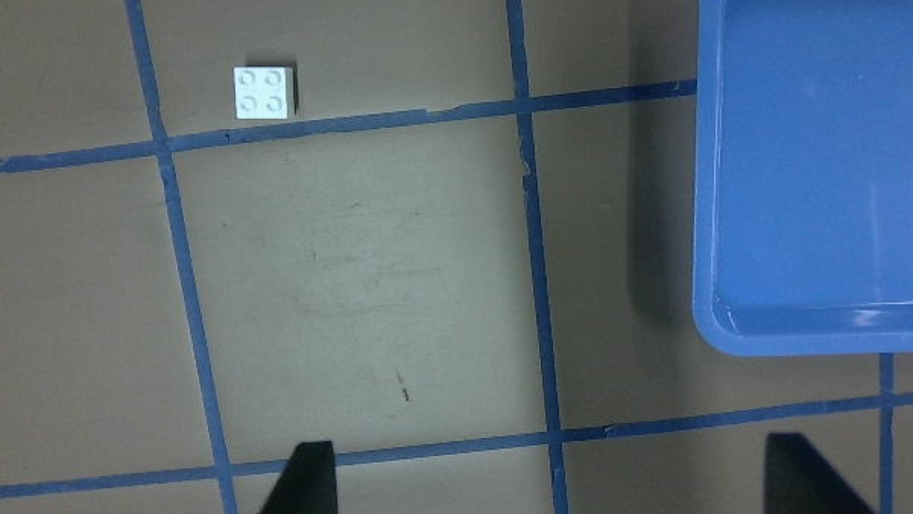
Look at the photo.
Q: What's the horizontal offset of the tray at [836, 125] from the tool tip in this view?
1: 8.5 in to the left
2: 8.5 in to the right
A: 2: 8.5 in to the right
Q: What forward distance along the gripper's axis separates the fingertips from the tray?
1: 19.4 in
2: 12.6 in
3: 29.9 in
A: 2: 12.6 in
Q: Report the tray's offset above or below the gripper's aim line in the gripper's frame.
1: 2.8 in down
2: 2.8 in up
A: 2: 2.8 in up
